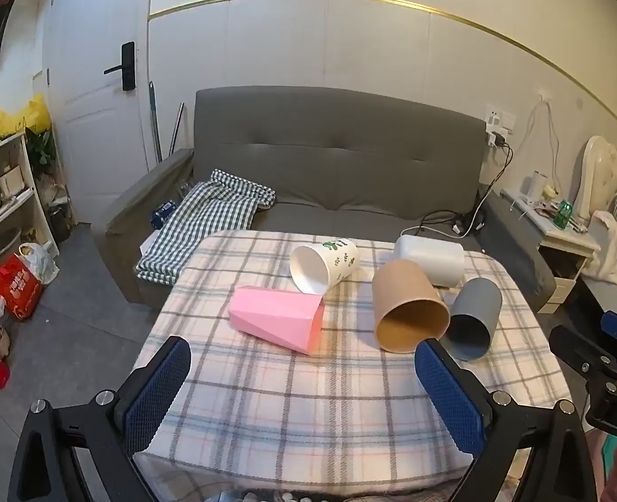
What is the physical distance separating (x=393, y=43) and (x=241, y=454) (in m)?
1.20

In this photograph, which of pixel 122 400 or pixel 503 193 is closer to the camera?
pixel 122 400

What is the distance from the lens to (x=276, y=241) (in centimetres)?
46.9

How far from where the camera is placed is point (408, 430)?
216mm

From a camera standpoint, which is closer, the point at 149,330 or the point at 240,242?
the point at 240,242

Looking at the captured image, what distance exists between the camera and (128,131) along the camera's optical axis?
106.1cm

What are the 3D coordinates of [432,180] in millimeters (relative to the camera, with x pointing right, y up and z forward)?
(464, 268, 936)

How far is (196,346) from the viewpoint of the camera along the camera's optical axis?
11.17 inches

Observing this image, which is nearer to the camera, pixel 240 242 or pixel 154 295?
pixel 240 242

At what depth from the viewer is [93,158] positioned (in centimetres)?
114.8

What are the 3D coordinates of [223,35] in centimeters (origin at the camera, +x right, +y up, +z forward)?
(-33.0, 86.8, 80.9)

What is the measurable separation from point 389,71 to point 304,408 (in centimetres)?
108.4

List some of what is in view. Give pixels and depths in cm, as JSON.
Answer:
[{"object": "grey sofa", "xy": [333, 161], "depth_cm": 95.3}, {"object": "pink faceted cup", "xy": [276, 320], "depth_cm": 26.8}, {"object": "checked cloth", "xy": [205, 219], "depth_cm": 79.7}, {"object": "brown cup", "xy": [407, 313], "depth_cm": 34.0}, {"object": "plaid-covered table", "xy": [312, 402], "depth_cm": 24.3}, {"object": "plain white cup", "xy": [429, 259], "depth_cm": 36.4}]

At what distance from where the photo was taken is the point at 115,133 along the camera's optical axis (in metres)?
1.06

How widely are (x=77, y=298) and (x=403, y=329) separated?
135.6cm

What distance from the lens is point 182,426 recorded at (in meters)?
0.20

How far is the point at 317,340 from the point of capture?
308 millimetres

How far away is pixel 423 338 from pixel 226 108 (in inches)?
38.96
